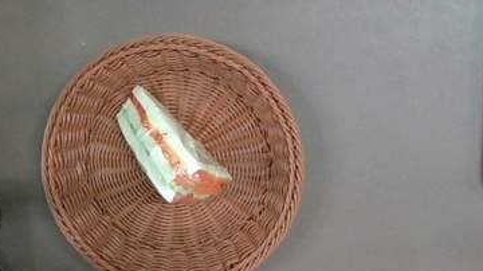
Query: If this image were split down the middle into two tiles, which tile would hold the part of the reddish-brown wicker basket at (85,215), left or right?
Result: left
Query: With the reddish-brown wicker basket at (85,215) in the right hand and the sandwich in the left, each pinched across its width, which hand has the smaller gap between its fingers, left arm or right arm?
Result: left arm
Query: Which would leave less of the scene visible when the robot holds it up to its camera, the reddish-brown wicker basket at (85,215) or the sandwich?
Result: the reddish-brown wicker basket
